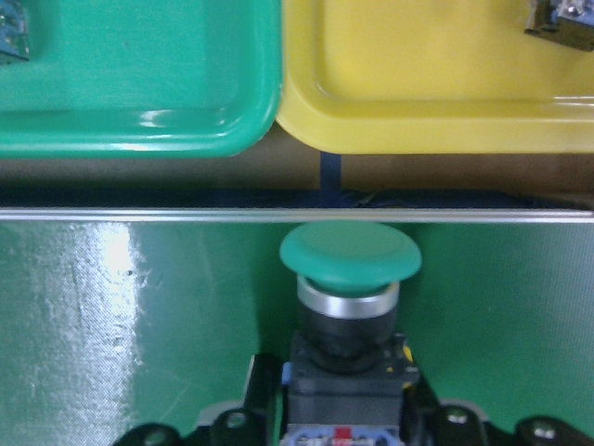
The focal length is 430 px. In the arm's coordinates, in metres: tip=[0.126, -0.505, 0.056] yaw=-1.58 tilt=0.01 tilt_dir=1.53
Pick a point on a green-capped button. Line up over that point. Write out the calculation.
Green-capped button: pixel (351, 256)
Where the gripper would land: (330, 378)
Gap right in the picture ≈ 0.005 m
Gap up in the picture ≈ 0.052 m
Picture right, in the arm's axes = (cos(yaw), sin(yaw)) = (cos(-1.58), sin(-1.58)) = (-0.009, -1.000)
Picture up, in the arm's axes = (-sin(yaw), cos(yaw)) = (1.000, -0.009)
Move = gap right · picture right + gap up · picture up = 0.005 · (-0.009, -1.000) + 0.052 · (1.000, -0.009) = (0.052, -0.005) m
Goal = tip + move = (0.126, -0.505) + (0.052, -0.005) = (0.178, -0.510) m
Length of the move = √(0.052² + (-0.005)²) = 0.052 m
Lined up to begin with (within 0.02 m)? 0.052 ≥ 0.02, so no
